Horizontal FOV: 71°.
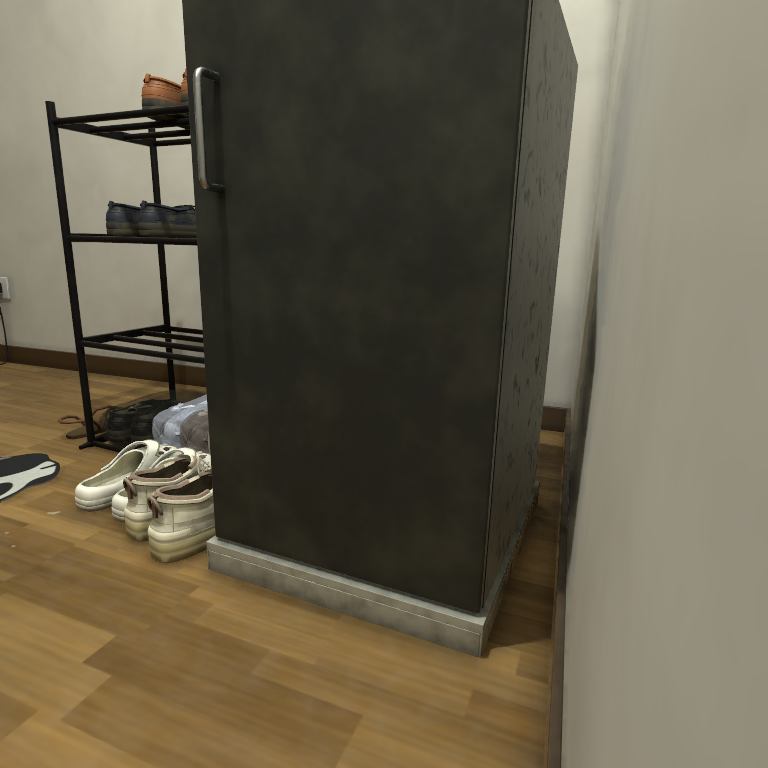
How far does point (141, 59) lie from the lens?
1694 mm

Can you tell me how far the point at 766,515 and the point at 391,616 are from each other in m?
0.702

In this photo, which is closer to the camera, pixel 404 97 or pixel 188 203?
pixel 404 97

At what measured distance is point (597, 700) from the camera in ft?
0.924

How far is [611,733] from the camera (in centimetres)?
22.6

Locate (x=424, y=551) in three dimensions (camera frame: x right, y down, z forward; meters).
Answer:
(0.052, 0.216, 0.695)

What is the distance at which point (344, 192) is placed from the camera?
630 mm

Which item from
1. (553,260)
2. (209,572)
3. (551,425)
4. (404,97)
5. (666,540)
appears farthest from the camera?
(551,425)

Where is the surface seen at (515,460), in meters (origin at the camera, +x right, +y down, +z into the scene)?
(0.195, 0.113, 0.800)

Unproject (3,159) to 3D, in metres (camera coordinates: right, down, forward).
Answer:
(-1.388, -0.819, 1.968)

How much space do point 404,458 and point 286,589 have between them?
0.967 ft

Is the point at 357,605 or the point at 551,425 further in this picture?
the point at 551,425

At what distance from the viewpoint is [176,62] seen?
165.8 centimetres

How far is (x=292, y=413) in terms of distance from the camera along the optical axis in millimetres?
732

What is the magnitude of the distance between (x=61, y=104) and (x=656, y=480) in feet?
7.389

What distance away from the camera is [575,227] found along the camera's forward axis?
1.403 meters

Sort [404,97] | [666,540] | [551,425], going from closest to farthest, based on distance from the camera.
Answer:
[666,540], [404,97], [551,425]

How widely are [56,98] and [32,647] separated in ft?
6.099

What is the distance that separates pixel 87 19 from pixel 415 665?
209.1 cm

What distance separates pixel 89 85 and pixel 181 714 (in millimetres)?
1943

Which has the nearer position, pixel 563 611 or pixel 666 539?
pixel 666 539

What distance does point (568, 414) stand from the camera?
145.8cm

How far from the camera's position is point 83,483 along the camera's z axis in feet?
3.449
